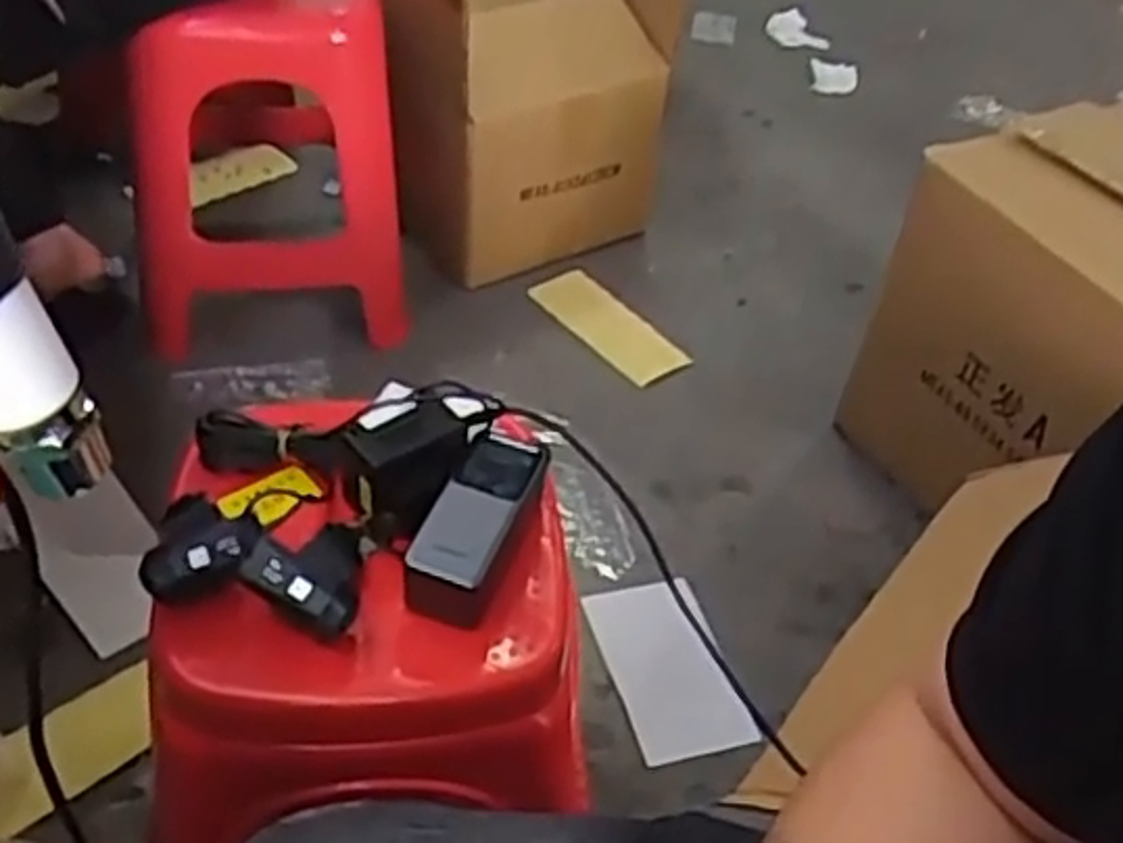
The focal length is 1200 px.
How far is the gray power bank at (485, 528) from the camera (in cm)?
79.5
